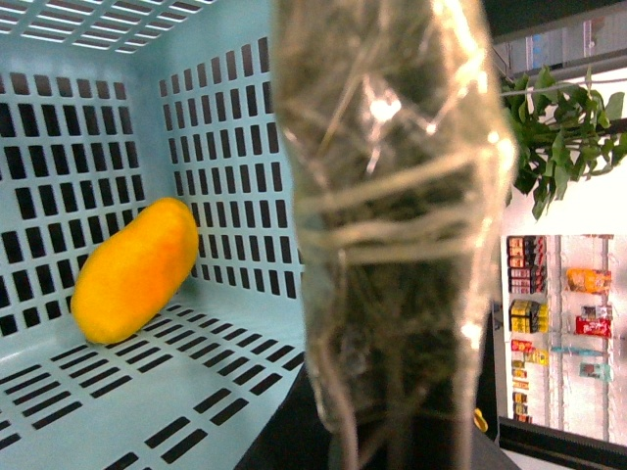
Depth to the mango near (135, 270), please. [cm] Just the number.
28.1
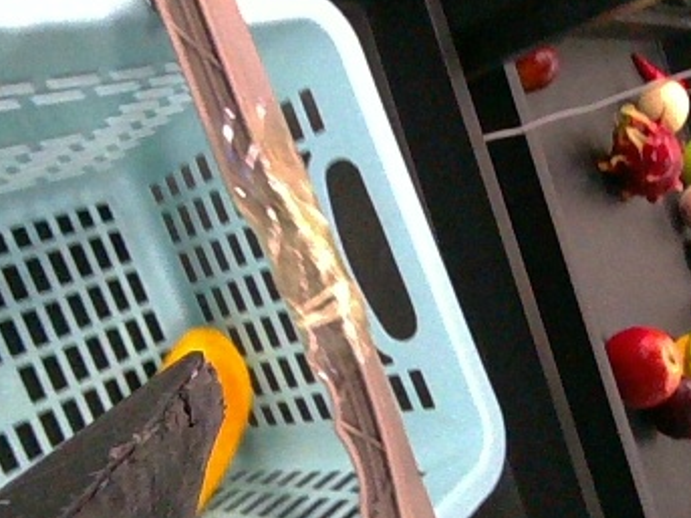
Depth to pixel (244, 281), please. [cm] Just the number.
51.7
